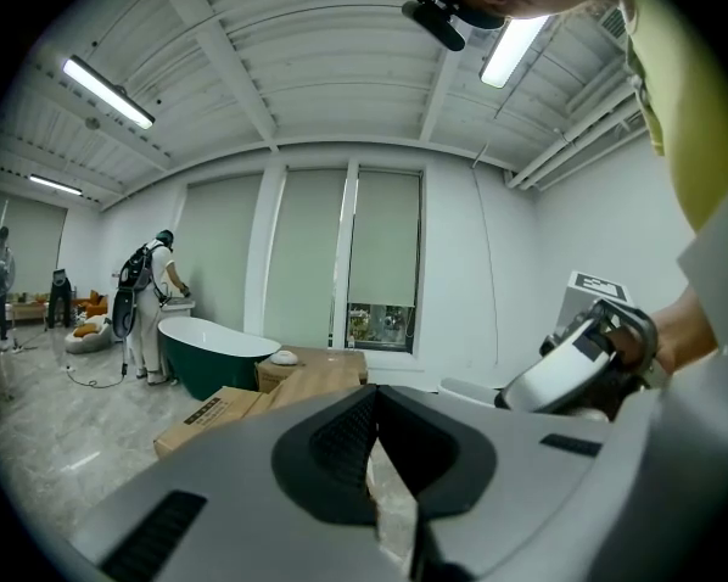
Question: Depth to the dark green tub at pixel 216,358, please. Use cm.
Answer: Depth: 114.5 cm.

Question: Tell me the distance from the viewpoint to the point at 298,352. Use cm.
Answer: I'd estimate 141.4 cm.

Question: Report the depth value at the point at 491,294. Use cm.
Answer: The point at 491,294 sits about 173.7 cm away.

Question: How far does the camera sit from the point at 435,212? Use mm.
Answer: 1770 mm, roughly.

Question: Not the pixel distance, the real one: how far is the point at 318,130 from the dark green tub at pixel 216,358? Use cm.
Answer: roughly 234.8 cm

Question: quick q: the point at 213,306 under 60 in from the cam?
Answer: no

